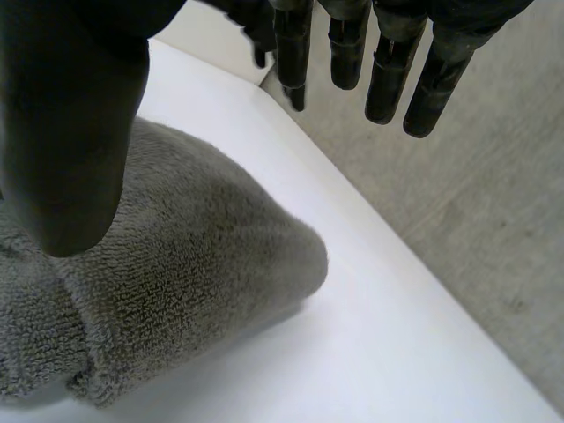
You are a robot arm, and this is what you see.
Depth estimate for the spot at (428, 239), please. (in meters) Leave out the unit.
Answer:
0.664
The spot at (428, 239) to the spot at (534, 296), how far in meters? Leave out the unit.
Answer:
0.189
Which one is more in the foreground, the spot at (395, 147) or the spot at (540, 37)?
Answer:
spot at (540, 37)
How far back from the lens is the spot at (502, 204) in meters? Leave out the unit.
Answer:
0.592
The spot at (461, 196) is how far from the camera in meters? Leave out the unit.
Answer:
0.627
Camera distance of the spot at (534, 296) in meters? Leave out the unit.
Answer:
0.578
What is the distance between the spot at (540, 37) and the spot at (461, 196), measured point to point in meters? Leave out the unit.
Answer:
0.273
